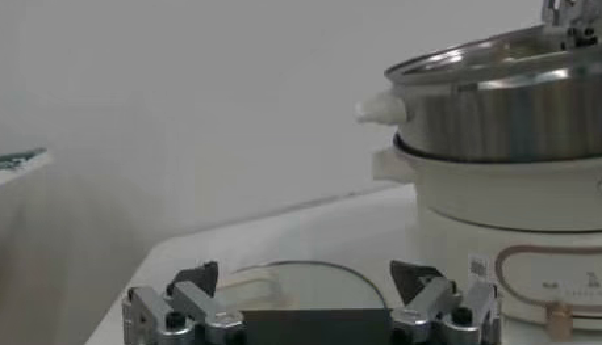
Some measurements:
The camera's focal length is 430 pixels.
How far is pixel (41, 3) from where the picture was taken in inches? Format: JSON
Answer:
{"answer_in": 26.9}
Quick one: depth of pixel (66, 249) in inches? Format: JSON
Answer:
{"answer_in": 31.7}
Now find how far pixel (38, 256) is from pixel (479, 176). (in inches) Format: JSON
Answer:
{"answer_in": 32.0}
